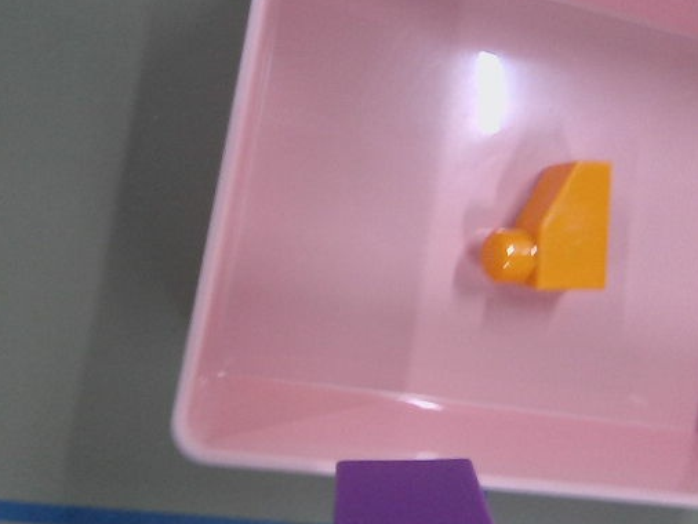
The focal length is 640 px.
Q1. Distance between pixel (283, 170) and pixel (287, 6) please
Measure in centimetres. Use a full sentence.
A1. A straight line from pixel (283, 170) to pixel (287, 6) would be 8.4 cm long.

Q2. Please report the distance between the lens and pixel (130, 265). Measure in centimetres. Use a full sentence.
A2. Pixel (130, 265) sits 31.1 cm from the camera.

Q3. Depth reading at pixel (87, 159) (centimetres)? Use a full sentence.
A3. Pixel (87, 159) sits 30.9 cm from the camera.

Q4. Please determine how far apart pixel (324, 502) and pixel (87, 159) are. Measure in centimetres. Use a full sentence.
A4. The vector from pixel (324, 502) to pixel (87, 159) has a length of 20.6 cm.

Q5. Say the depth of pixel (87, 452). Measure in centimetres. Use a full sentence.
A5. The z-distance from the camera to pixel (87, 452) is 30.7 cm.

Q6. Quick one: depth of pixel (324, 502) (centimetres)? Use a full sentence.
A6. By my estimate, pixel (324, 502) is 32.9 cm from the camera.

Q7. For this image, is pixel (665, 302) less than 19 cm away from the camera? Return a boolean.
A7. false

